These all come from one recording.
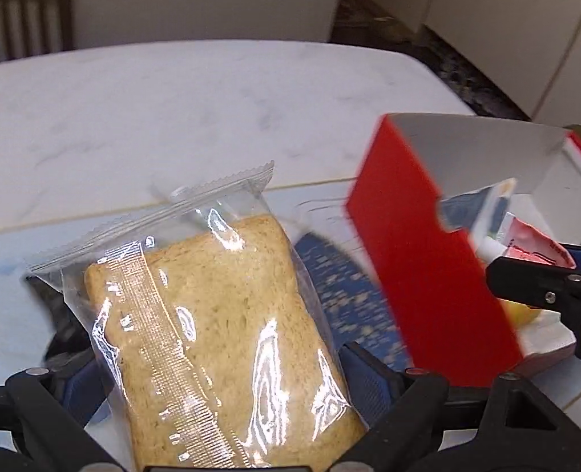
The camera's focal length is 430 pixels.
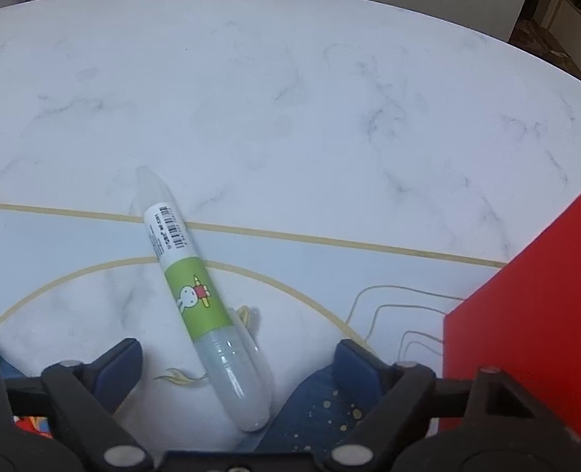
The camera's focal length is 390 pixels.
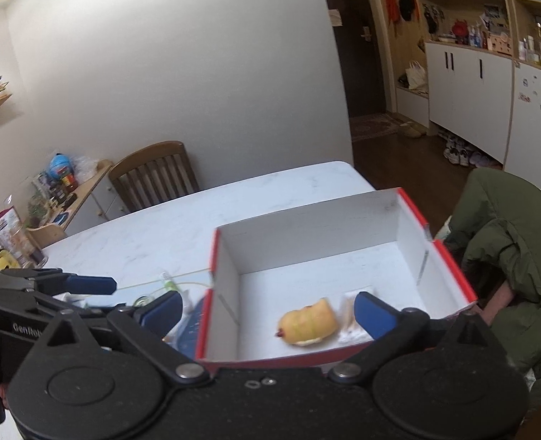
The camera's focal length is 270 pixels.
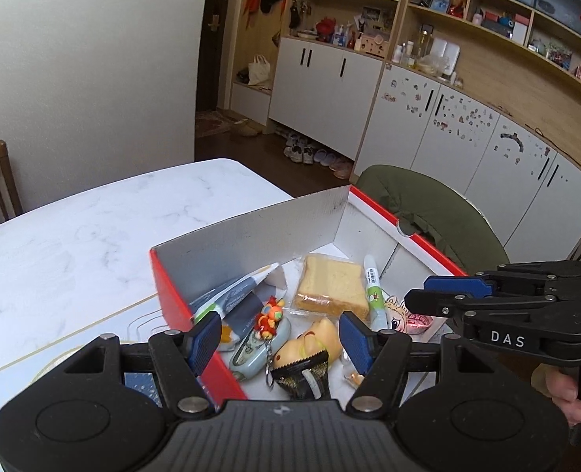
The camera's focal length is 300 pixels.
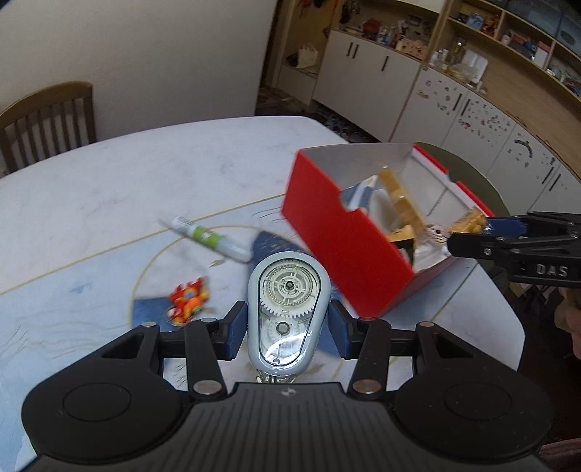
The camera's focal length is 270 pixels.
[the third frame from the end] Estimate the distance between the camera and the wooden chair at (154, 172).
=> 127.9 cm
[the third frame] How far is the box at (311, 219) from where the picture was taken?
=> 38.0 cm
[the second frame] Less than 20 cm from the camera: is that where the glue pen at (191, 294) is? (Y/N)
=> Y
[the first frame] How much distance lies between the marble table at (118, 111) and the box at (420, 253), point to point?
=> 33.8 cm
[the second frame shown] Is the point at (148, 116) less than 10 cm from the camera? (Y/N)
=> N
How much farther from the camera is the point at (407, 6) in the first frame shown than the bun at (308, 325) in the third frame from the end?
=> 220.1 cm
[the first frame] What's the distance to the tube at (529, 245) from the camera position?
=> 19.5 cm
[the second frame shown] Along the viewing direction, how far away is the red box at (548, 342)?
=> 9.6 cm
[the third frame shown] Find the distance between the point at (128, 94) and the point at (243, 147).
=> 65.9 cm
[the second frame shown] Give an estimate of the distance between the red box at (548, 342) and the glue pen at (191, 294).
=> 13.5 cm
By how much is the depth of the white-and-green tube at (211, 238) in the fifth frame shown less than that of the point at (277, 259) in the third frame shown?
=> 10.2 cm
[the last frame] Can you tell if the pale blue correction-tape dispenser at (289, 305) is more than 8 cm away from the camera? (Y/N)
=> Y
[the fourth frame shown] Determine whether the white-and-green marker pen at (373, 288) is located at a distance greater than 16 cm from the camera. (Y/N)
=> Y
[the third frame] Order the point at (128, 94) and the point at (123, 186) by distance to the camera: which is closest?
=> the point at (128, 94)
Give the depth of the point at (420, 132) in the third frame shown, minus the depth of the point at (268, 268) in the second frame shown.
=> 205.1 cm
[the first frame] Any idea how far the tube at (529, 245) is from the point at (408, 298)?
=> 12.7 cm
